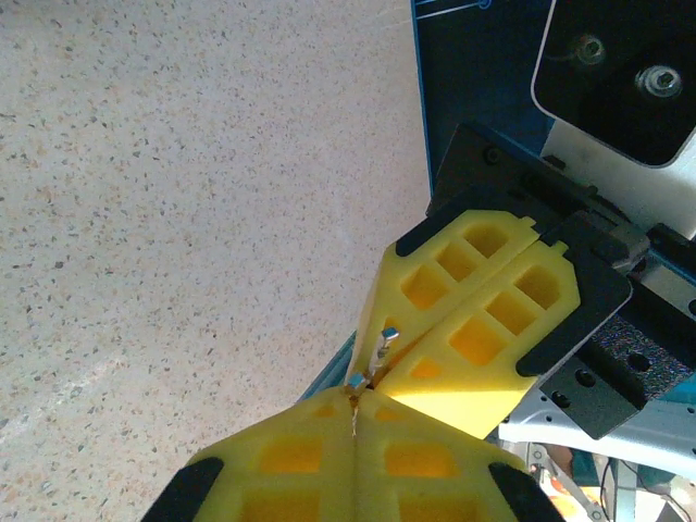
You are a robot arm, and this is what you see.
What's the as-the-crow-flies distance from the padlock seen at (380, 352) to the point at (409, 247) in inches? Tell me briefly. About 1.3 inches.
How far does the camera sit from the padlock seen at (380, 352) in inches? Tell me briefly. Roughly 3.9 inches.
How much distance separates the camera from the point at (406, 223) in inches? Tell me briefly. About 23.1 inches from the camera.
how far between the point at (276, 392) and the point at (115, 63)
(Unit: inches) Tell me briefly. Roughly 10.0 inches.
